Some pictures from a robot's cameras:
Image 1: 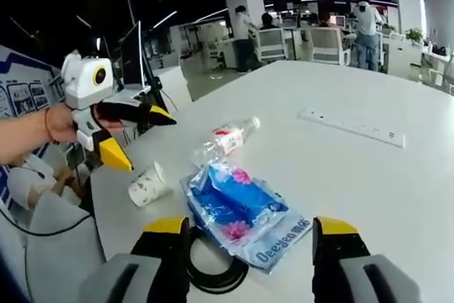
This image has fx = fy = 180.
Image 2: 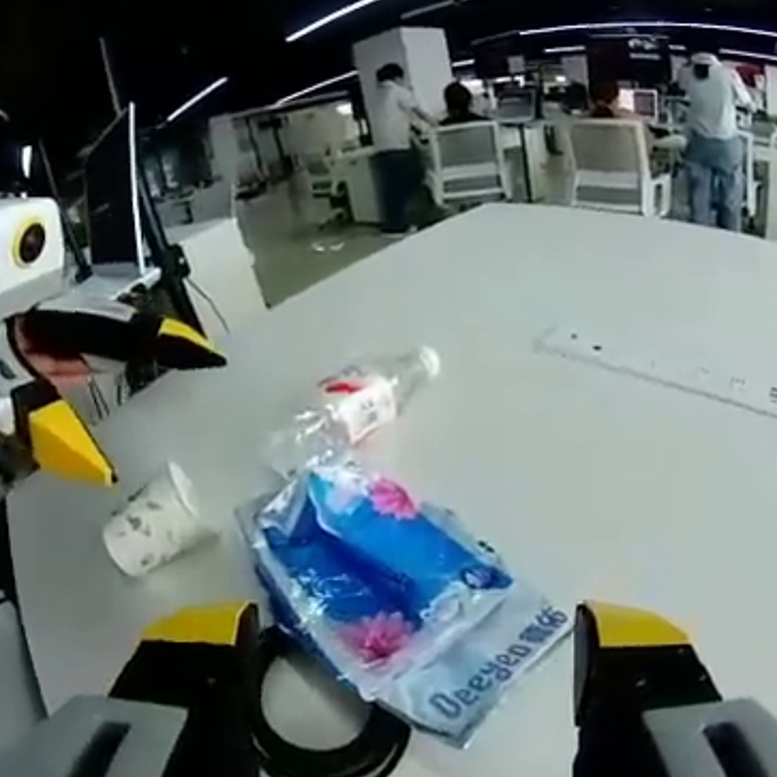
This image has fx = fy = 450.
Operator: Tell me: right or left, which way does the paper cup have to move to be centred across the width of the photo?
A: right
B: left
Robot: A
